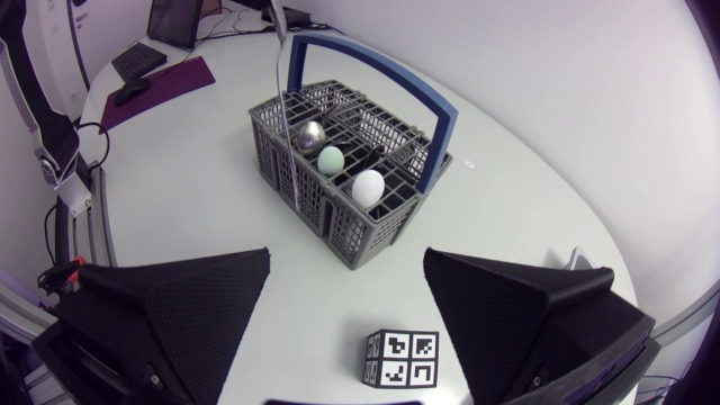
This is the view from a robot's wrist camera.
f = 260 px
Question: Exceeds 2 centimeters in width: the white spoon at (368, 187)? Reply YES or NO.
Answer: YES

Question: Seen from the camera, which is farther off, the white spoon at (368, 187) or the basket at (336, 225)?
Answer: the basket

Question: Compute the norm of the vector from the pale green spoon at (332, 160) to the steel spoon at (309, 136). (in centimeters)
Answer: about 3.9 centimeters

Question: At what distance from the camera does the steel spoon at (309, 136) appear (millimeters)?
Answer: about 244 millimeters

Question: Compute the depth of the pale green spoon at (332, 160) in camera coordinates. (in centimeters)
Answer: about 22.6 centimeters

